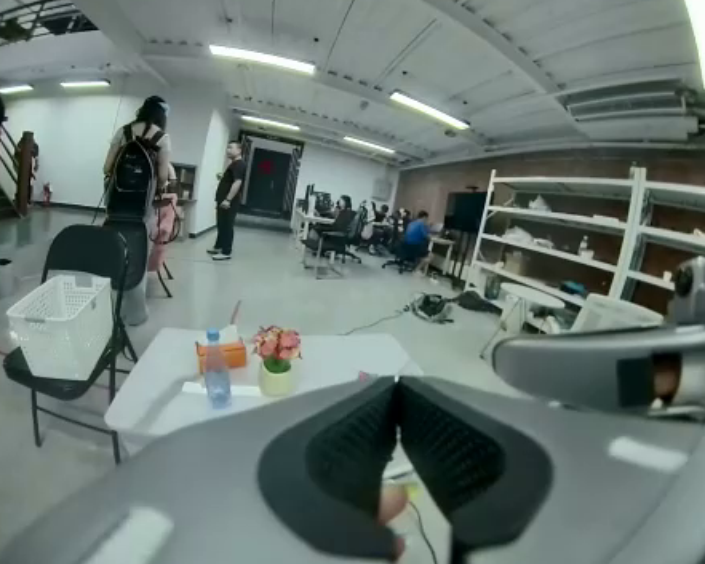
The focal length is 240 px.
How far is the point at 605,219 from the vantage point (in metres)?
1.483

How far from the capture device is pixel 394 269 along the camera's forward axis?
443.0 centimetres

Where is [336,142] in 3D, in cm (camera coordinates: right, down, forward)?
(-46.0, -325.6, 518.0)

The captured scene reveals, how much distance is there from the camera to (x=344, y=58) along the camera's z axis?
7.537 feet

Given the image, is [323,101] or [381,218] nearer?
[323,101]

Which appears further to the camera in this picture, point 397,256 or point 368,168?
point 368,168

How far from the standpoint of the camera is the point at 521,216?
2.795 m

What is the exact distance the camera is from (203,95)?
128.75 inches

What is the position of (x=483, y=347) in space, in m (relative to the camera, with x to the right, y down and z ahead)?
(1.166, 0.623, 1.971)

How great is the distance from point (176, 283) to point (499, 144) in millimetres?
5172

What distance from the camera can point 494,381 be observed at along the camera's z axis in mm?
1519

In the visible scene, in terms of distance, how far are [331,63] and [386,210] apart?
321.5 cm

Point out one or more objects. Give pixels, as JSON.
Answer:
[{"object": "white basket", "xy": [63, 320]}]

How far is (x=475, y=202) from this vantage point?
353.3cm

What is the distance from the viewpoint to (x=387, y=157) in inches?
215.04

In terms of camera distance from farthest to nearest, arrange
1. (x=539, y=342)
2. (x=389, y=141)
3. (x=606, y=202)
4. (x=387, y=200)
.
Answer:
(x=387, y=200), (x=389, y=141), (x=606, y=202), (x=539, y=342)

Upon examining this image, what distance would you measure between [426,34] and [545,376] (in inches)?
113.82

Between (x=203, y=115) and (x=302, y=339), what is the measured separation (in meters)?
4.592
